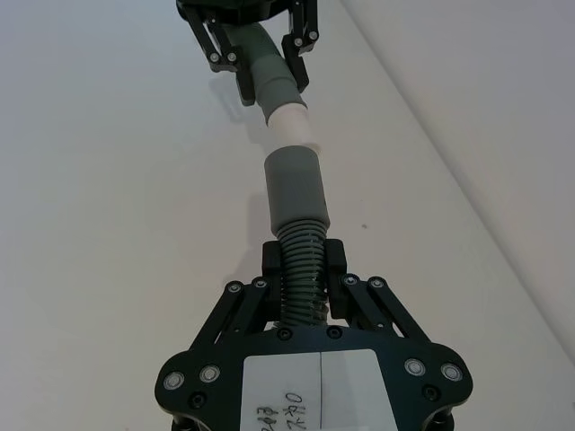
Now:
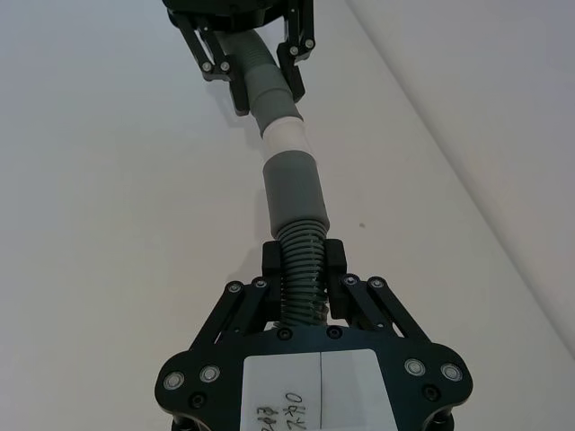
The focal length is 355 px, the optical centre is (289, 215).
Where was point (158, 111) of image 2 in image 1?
[162, 111]
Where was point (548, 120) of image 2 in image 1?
[542, 120]
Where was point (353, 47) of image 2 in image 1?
[351, 49]
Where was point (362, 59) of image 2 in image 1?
[360, 61]
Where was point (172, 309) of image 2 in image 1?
[178, 304]
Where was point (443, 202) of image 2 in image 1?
[440, 200]
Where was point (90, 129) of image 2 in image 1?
[95, 128]
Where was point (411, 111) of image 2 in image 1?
[409, 112]
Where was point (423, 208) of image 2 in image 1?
[421, 206]
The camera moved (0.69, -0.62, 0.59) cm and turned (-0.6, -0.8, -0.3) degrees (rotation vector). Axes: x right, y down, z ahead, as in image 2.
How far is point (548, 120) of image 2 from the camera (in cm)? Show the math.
Same point in image 1: (542, 120)
Lens distortion: small
Corrected for the turn = (542, 120) rotated by (0.6, 0.8, 0.3) degrees = (551, 116)
Shift in y = 116 - 120 = -4 px, too small to triangulate
Estimated depth ≈ 37.8 cm
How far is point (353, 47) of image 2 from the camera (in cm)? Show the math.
Same point in image 1: (351, 49)
Lens distortion: small
Corrected for the turn = (351, 49) rotated by (0.6, 0.8, 0.3) degrees = (357, 44)
Shift in x = 357 - 353 = 4 px, too small to triangulate
Estimated depth ≈ 49.8 cm
